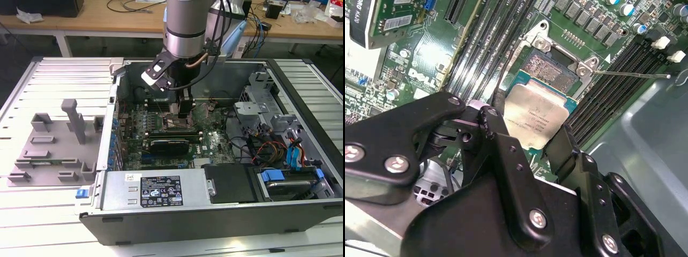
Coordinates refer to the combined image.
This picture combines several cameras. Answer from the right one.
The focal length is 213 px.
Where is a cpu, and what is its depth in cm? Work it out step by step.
Location: (538, 114)
Endpoints: (505, 98), (558, 129)
Size in the image = sqrt((558 - 505)^2 + (129 - 98)^2) = 61 px
True size ≈ 4.3 cm
Distance = focal length * true size / size in the image = 213 * 4.3 / 61 = 15.0 cm
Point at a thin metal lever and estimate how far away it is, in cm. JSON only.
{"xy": [629, 75], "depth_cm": 19.6}
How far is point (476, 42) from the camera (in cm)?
18.3
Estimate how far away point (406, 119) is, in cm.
7.7
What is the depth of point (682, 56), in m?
0.173
